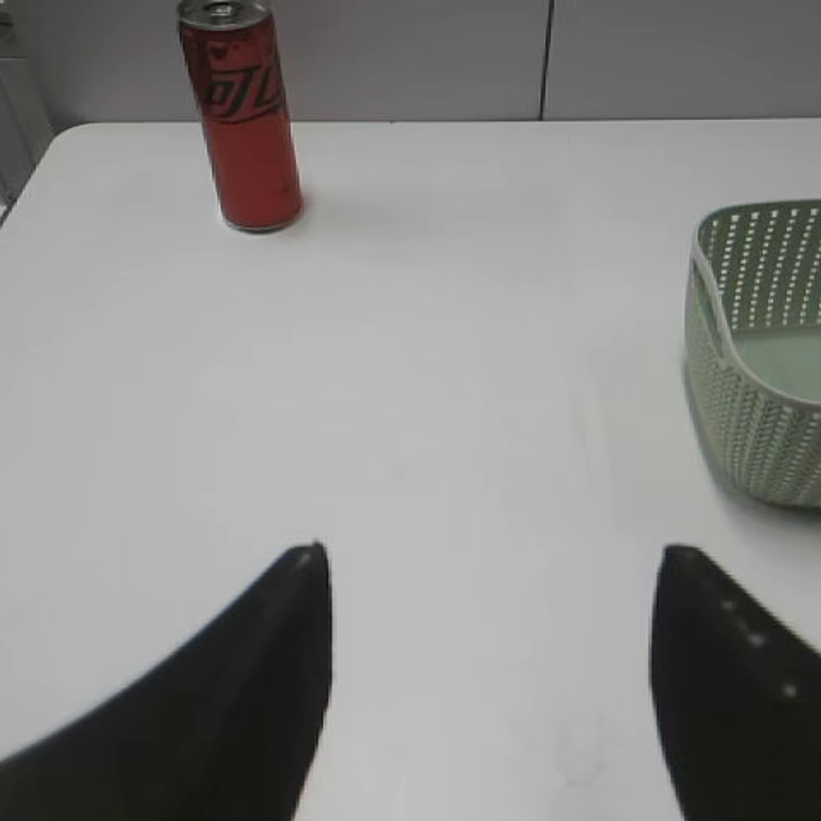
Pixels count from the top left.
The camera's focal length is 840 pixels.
Q: how far do I still have to push forward to be even with the red drink can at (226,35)
A: 16.0 inches.
Q: Which way should you move, and how far in each direction, so you point directly at the red drink can?
A: 5.6 inches left, 3.4 inches up.
